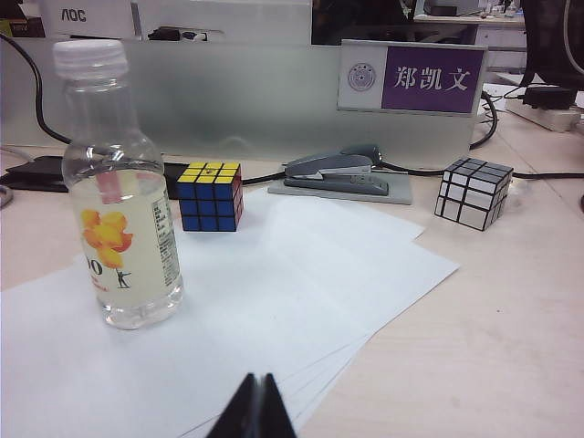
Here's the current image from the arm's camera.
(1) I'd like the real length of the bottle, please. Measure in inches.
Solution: Estimated 7.9 inches.
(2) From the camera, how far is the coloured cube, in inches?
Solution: Approximately 16.7 inches.
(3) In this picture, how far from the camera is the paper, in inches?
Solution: 13.6 inches from the camera.
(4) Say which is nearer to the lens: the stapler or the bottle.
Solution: The bottle.
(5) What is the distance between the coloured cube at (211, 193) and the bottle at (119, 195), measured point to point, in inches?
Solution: The distance is about 6.3 inches.
